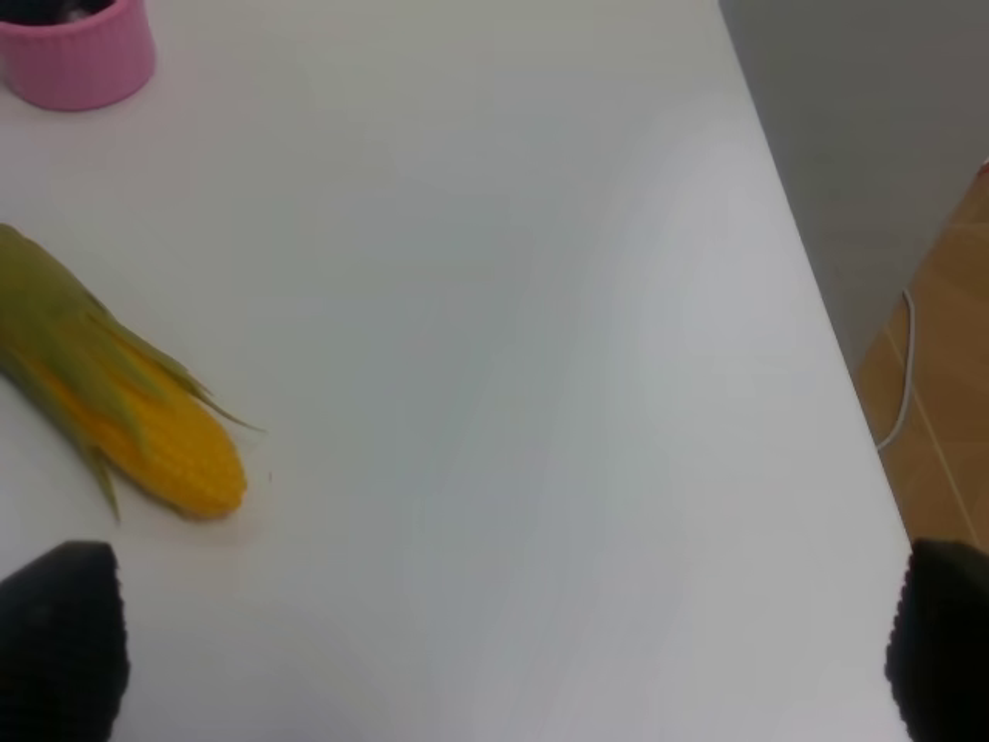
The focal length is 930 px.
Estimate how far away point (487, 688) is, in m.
0.358
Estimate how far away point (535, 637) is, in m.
0.371
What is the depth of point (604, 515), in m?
0.403
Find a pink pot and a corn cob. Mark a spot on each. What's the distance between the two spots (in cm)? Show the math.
Pink pot: pixel (81, 65), depth ≈ 50.6 cm
Corn cob: pixel (121, 401), depth ≈ 39.4 cm
Offset across the image ≈ 18.9 cm
Depth offset = 50.6 − 39.4 = 11.2 cm
Straight-line distance = √(offset across the image² + depth offset²) = √(18.9² + 11.2²) = 22.0 cm
